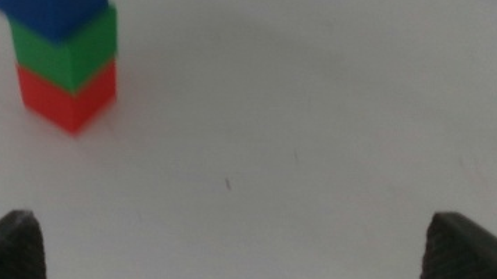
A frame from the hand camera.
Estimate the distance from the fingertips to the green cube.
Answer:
approximately 30.9 cm
